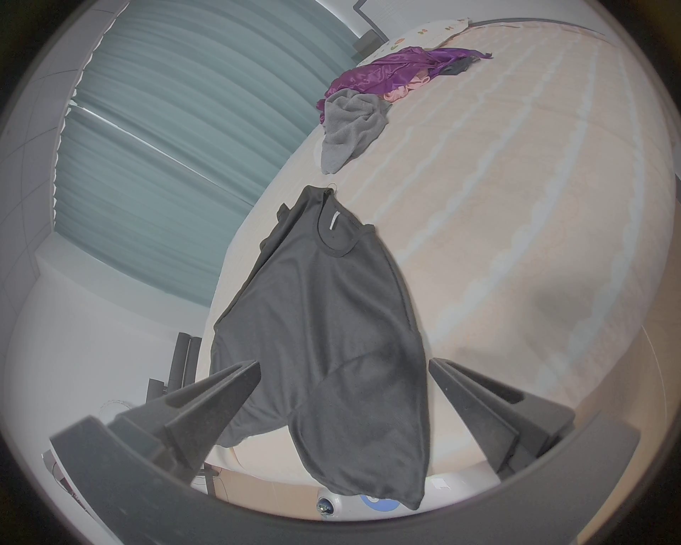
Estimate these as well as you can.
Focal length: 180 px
quick q: point (470, 157) under 30 centimetres from the cam? (Y/N)
Y
please estimate depth for point (244, 215)
Reply in plain English.
163.3 centimetres.
Has point (224, 191) got more than 100 centimetres of space between it and the camera? (Y/N)
Y
Is point (491, 285) out past 6 centimetres from the camera? (Y/N)
Y
How far away from the viewer does point (488, 252) sit? Reply in plain English.
Somewhere near 12.0 centimetres.
Estimate the camera's range to point (252, 243). Reply in plain English.
67.5 centimetres.
What's the distance from my viewpoint to point (259, 192)? Reply in plain English.
It's 151.9 centimetres away.
